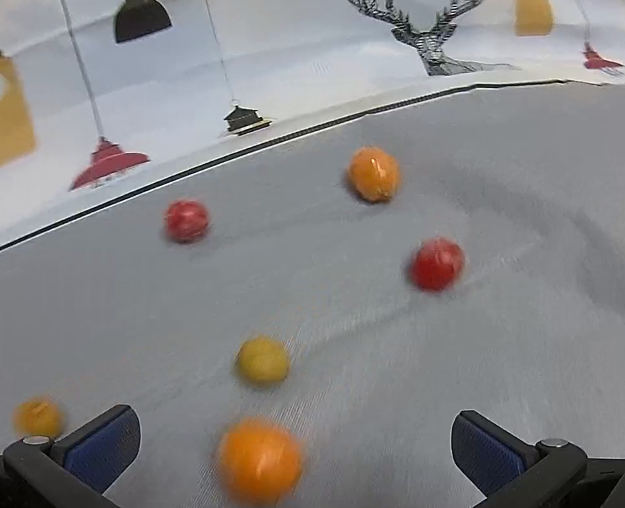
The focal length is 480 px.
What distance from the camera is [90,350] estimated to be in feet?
0.883

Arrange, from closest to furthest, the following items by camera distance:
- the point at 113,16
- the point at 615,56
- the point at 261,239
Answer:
the point at 261,239, the point at 113,16, the point at 615,56

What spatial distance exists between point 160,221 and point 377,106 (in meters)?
0.225

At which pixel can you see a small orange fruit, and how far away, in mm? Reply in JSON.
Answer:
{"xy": [372, 173], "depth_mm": 332}

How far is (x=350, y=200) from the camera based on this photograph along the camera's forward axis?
13.55 inches

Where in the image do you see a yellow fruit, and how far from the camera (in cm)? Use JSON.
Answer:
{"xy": [263, 361], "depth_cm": 23.7}

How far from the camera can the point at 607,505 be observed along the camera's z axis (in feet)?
0.191

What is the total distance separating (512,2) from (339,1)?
0.717ft

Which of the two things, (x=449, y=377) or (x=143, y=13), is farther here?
(x=143, y=13)

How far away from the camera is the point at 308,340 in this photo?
0.260m

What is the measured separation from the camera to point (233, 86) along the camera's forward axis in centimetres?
46.2

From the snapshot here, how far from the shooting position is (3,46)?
14.95 inches

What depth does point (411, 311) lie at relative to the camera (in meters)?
0.267

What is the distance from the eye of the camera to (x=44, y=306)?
30.3 centimetres

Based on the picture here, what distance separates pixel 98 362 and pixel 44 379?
0.128 ft

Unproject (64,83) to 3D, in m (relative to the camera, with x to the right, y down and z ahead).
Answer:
(-0.245, -0.176, 0.416)

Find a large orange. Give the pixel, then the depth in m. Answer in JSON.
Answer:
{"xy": [261, 467], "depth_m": 0.185}

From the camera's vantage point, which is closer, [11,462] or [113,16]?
[11,462]

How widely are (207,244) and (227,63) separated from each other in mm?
228

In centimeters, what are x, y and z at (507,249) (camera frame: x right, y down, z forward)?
(12.4, -0.5, 29.2)
